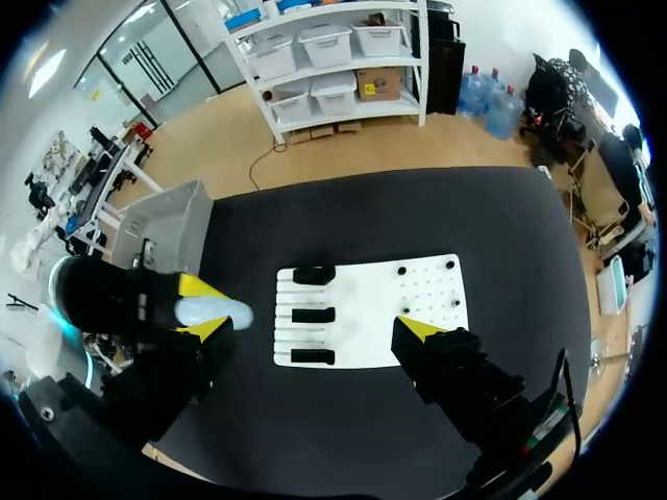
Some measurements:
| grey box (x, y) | (168, 223) |
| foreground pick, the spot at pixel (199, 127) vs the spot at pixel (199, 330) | The spot at pixel (199, 330) |
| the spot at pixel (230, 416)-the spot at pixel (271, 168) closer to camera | The spot at pixel (230, 416) |
